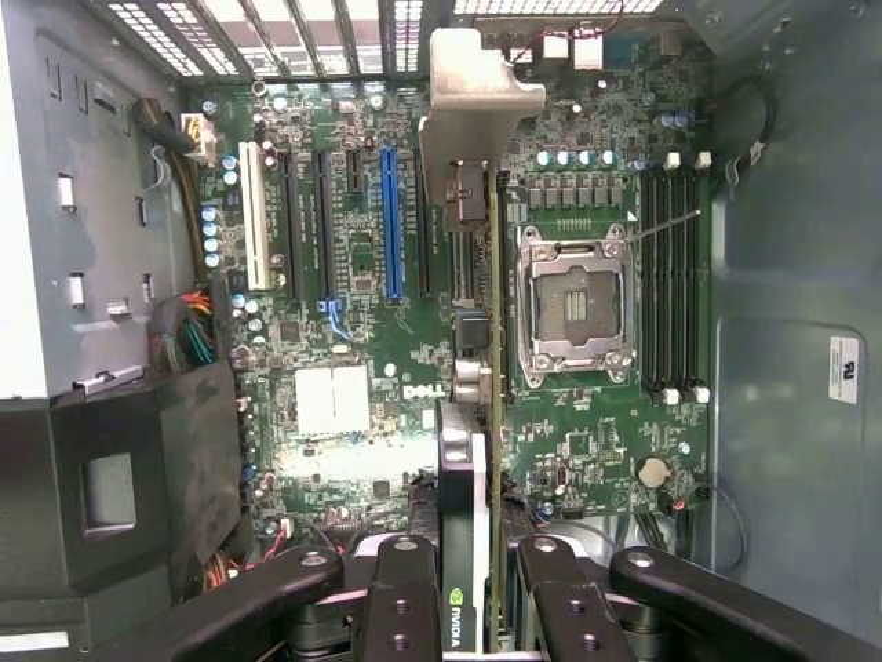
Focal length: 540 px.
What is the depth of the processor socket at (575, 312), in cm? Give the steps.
Physical span ≈ 8.2 cm
Opposite edges: (574, 242), (576, 370)
Span in pixels = √((576 − 574)² + (370 − 242)²) = 128 px
Depth = focal length × physical span / span in pixels = 540 × 8.2 / 128 = 34.6 cm
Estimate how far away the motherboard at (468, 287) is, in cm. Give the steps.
Physical span ≈ 30.3 cm
Opposite edges: (232, 305), (707, 269)
Span in pixels = √((707 − 232)² + (305 − 269)²) = 476 px
Depth = focal length × physical span / span in pixels = 540 × 30.3 / 476 = 34.4 cm
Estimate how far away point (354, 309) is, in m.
0.341
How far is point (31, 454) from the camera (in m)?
0.192
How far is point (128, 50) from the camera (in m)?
0.263
